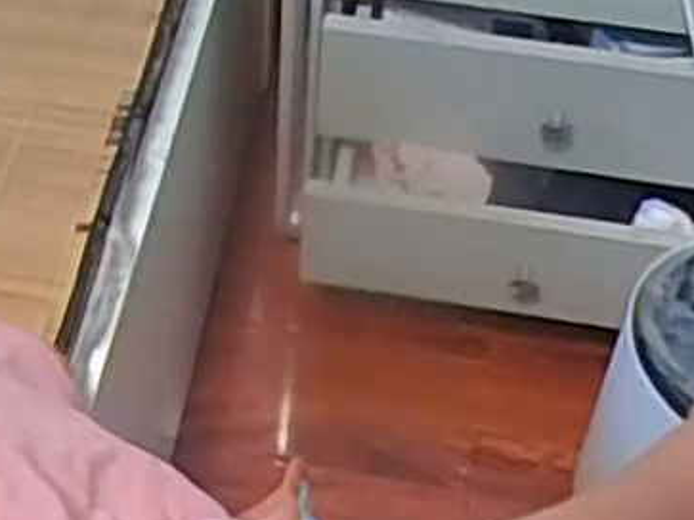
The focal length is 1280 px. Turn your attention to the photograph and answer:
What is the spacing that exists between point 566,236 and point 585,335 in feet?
0.740

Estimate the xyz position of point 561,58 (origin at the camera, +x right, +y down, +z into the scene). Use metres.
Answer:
(0.174, -0.165, 1.053)

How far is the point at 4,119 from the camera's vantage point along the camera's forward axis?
0.898 m

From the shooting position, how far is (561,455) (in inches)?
48.96

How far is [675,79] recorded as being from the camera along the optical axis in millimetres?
1053

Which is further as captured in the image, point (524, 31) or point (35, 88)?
point (524, 31)

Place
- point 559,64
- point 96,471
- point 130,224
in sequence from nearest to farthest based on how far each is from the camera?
1. point 96,471
2. point 130,224
3. point 559,64

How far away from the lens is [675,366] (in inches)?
37.97

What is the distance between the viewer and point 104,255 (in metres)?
0.850

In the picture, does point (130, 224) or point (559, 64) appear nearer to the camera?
point (130, 224)

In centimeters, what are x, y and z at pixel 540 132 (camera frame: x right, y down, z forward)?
(16.5, -10.9, 110.6)

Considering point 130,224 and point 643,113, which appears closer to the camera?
point 130,224

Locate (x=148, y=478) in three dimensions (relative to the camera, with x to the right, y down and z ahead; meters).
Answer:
(-0.108, 0.118, 0.689)

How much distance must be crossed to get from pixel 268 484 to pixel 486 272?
11.77 inches

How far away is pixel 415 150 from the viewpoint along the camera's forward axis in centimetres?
114.3

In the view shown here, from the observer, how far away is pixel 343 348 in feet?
4.256

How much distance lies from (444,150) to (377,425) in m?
0.309

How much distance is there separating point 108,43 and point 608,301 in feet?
1.654

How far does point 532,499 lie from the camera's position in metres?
1.212

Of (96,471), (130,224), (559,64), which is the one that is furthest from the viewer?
(559,64)

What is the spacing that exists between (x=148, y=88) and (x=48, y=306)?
225 mm

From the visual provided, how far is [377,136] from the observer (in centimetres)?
114.7

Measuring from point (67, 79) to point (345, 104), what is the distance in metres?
0.285
